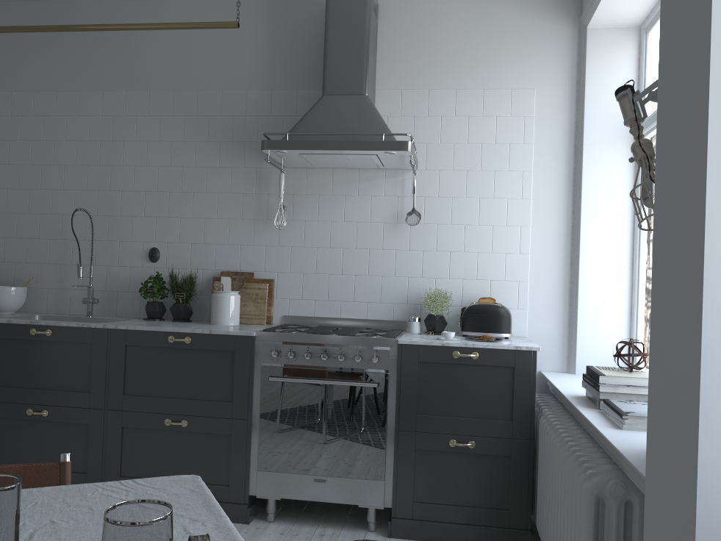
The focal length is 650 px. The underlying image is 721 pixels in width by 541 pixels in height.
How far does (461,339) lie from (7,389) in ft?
8.54

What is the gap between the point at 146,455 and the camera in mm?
3615

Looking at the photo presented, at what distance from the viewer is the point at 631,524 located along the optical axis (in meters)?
2.24

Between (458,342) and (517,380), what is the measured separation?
35 centimetres

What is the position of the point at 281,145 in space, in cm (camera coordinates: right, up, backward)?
(-43, 69, -358)

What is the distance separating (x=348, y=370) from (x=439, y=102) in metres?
1.76

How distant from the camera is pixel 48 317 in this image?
4.19 meters

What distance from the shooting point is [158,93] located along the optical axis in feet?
14.1

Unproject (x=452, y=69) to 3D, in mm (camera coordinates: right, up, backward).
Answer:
(567, 1240, -4025)

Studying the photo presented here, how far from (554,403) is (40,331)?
289cm

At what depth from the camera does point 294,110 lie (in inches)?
164

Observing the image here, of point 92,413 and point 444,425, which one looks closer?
point 444,425

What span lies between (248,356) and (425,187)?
1487 mm

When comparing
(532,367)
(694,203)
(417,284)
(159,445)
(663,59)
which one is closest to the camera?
(694,203)

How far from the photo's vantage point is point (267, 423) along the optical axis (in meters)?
3.52

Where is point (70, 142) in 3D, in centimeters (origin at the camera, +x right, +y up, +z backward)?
(-195, 86, -437)

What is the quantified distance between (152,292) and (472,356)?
204 centimetres

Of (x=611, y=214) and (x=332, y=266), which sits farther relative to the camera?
(x=332, y=266)

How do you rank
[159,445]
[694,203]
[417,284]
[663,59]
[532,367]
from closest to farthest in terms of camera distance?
[694,203] < [663,59] < [532,367] < [159,445] < [417,284]

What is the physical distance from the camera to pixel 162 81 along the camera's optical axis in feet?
14.1

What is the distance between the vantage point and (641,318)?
369 cm

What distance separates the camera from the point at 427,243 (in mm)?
4023

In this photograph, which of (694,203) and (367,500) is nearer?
(694,203)
